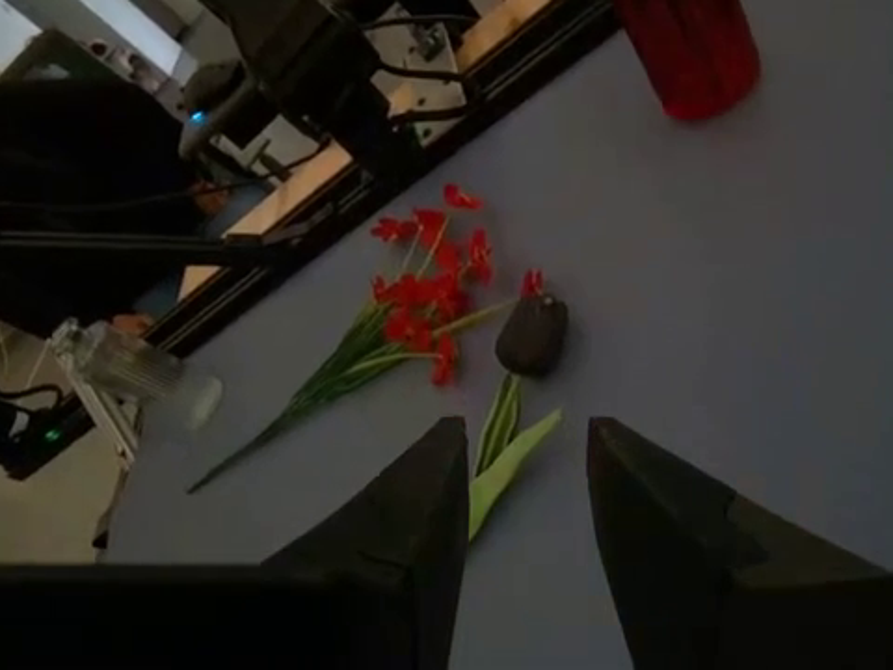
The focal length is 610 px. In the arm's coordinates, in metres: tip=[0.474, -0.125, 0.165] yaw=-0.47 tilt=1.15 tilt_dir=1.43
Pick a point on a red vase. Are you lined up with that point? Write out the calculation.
Red vase: at (689, 34)
Where the gripper would land if lowered vertically: (781, 628)
Gap right in the image ≈ 0.055 m (measured parallel to the ground, though from here the point appears left of the landing spot)
Gap up in the image ≈ 0.266 m
Image right, in the arm's axes = (cos(yaw), sin(yaw)) = (cos(-0.47), sin(-0.47)) = (0.892, -0.453)
Image up, in the arm's axes = (-sin(yaw), cos(yaw)) = (0.453, 0.892)
Move = gap right * image right + gap up * image up = 0.055 * (0.892, -0.453) + 0.266 * (0.453, 0.892) = (0.170, 0.212) m
Target = tip + move = (0.474, -0.125) + (0.170, 0.212) = (0.644, 0.087) m
Length of the move = sqrt(0.170^2 + 0.212^2) = 0.272 m
Lined up (within 0.02 m)? 0.272 >= 0.02, so no
